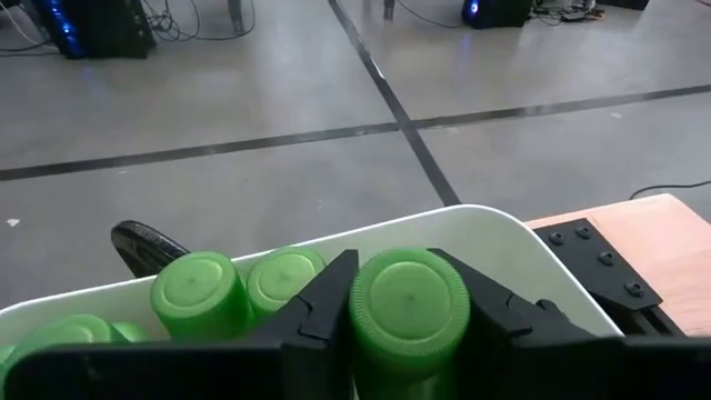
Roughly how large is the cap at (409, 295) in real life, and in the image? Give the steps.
True size ~ 2.5 cm
Edges: (409, 249), (409, 376)
Size in the image = 376 - 249 = 127 px
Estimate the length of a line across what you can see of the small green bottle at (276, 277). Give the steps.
True size ~ 2.1 cm
Edges: (250, 300), (310, 250)
Size in the image = sqrt((310 - 250)**2 + (300 - 250)**2) = 78 px
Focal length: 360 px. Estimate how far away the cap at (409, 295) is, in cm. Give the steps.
Depth = focal length * true size / size in the image = 360 * 2.5 / 127 = 7.1 cm
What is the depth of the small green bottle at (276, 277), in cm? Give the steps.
Depth = focal length * true size / size in the image = 360 * 2.1 / 78 = 9.7 cm
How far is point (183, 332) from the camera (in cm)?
8.7
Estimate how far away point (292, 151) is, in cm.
164.5
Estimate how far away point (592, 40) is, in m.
2.81
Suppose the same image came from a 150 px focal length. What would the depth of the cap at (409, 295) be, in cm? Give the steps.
Depth = focal length * true size / size in the image = 150 * 2.5 / 127 = 3.0 cm
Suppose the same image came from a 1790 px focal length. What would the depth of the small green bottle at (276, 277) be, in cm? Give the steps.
Depth = focal length * true size / size in the image = 1790 * 2.1 / 78 = 48.2 cm
